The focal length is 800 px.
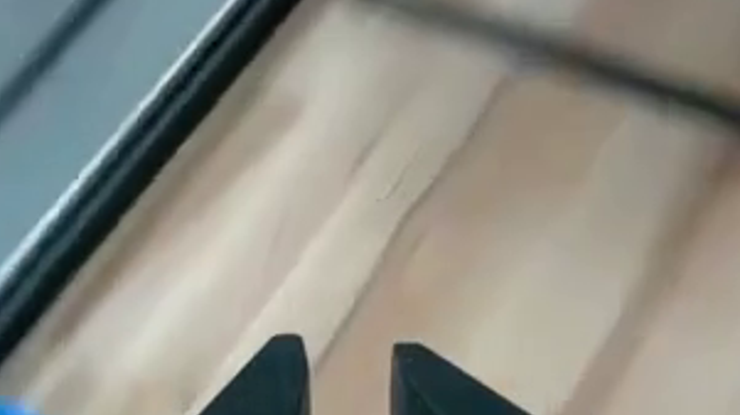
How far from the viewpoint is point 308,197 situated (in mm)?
388

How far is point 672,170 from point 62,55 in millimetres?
1613

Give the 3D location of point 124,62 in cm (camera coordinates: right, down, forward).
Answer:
(-53.0, -31.1, 167.2)

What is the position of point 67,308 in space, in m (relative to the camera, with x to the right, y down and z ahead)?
(-0.151, 0.050, 0.381)

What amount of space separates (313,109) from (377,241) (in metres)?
0.087

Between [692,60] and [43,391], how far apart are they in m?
0.341

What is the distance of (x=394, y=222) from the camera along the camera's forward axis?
0.373 metres

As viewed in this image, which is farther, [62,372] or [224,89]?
[224,89]

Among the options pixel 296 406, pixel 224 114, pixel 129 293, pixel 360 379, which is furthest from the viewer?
pixel 224 114

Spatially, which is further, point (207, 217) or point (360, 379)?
point (207, 217)

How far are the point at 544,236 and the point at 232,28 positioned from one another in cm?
20.1

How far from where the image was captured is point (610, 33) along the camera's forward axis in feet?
1.326

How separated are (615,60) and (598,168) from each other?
60mm

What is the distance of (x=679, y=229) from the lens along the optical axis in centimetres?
34.8

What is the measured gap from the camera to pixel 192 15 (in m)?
1.707

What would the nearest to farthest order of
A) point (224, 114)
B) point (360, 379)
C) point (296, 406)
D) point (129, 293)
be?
1. point (296, 406)
2. point (360, 379)
3. point (129, 293)
4. point (224, 114)

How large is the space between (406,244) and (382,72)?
101 millimetres

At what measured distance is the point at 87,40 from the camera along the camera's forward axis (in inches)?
67.96

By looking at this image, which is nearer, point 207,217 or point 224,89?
point 207,217

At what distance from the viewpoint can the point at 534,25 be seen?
16.32 inches

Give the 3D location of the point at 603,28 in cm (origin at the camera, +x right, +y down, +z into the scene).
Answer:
(11.2, -8.7, 40.7)

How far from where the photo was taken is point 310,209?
0.385 meters

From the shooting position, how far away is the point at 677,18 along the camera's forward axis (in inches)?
15.79
